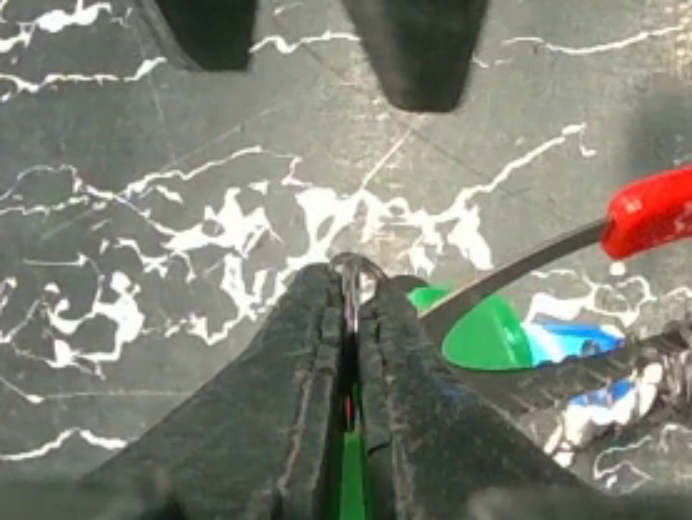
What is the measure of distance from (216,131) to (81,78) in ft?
0.220

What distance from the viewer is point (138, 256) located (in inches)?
14.90

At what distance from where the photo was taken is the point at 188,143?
0.375 m

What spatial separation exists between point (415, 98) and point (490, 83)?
199mm

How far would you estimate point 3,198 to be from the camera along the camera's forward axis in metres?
0.411

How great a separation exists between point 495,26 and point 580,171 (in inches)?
2.13

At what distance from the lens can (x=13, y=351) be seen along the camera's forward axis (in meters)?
0.399

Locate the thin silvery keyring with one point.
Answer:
[353, 268]

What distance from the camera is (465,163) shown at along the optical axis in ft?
1.071

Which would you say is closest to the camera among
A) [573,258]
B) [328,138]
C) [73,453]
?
[573,258]

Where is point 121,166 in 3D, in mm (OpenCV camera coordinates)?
(-80, -34, 388)

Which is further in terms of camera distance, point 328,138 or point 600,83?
point 328,138

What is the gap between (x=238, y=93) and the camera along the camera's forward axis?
369 mm

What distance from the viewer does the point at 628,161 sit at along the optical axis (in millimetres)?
304

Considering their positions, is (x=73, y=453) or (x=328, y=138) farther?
(x=73, y=453)

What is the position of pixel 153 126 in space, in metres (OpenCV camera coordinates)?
(-0.068, -0.048, 0.383)

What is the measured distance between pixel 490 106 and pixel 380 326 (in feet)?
0.712

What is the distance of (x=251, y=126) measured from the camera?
0.364m
